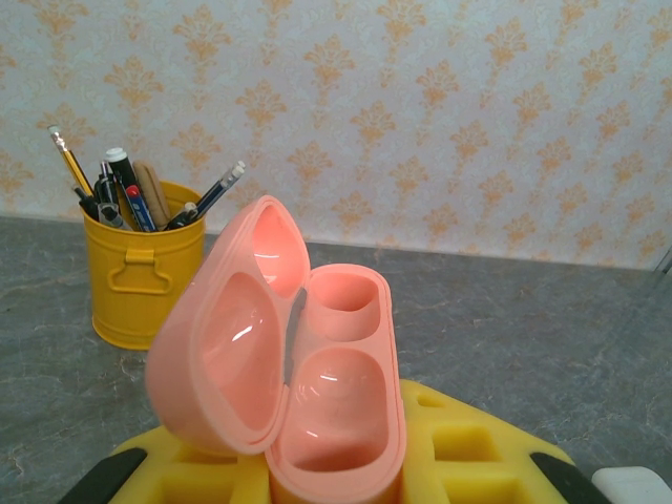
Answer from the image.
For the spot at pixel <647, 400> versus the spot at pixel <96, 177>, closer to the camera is the spot at pixel <647, 400>.
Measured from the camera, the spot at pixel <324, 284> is 0.10 m away.
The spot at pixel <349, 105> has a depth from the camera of 0.51 m.
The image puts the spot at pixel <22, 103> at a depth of 0.45 m.
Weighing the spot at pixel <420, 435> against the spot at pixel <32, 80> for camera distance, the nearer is the spot at pixel <420, 435>.
